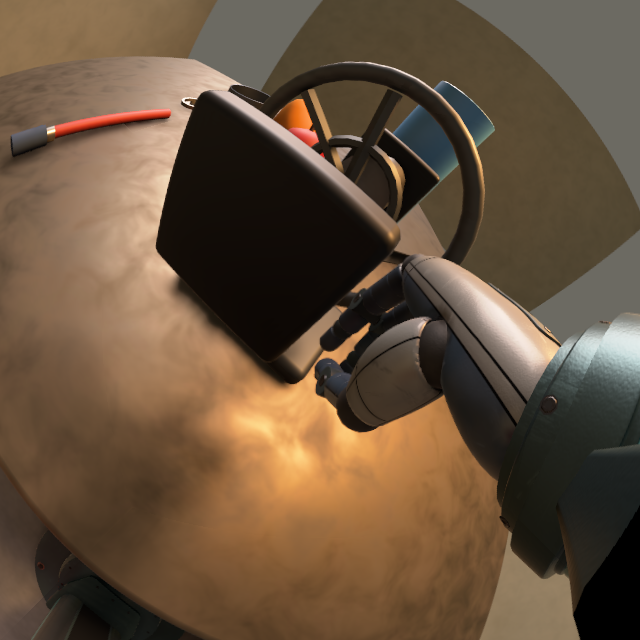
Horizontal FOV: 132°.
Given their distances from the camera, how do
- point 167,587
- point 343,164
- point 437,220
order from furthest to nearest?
1. point 437,220
2. point 343,164
3. point 167,587

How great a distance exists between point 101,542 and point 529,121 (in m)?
4.214

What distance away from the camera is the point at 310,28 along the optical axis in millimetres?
2397

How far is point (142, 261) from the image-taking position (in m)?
0.248

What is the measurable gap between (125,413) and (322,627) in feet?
0.884

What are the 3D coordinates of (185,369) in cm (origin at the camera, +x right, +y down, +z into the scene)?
(-12.0, 4.4, 22.5)

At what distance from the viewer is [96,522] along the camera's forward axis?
11.7 cm

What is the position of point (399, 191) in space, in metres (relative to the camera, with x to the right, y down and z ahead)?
(0.058, -0.094, 0.182)

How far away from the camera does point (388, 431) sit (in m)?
0.317

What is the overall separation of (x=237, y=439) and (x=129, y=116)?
54.7 cm

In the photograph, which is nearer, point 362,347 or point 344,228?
point 344,228

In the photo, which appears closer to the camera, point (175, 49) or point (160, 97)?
point (160, 97)

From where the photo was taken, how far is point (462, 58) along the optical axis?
197.8cm

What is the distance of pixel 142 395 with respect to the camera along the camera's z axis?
19.2 cm

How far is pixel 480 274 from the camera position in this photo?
3508 millimetres

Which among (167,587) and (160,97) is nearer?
(167,587)

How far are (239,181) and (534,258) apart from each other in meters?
4.224

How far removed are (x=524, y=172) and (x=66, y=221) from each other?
4032 mm

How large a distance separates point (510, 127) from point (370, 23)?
7.484 feet

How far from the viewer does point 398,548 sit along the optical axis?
0.767 ft

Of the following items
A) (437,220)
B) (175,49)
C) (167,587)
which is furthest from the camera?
(437,220)

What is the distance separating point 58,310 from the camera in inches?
6.79

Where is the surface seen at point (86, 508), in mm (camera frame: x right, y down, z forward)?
(-172, 139, 118)
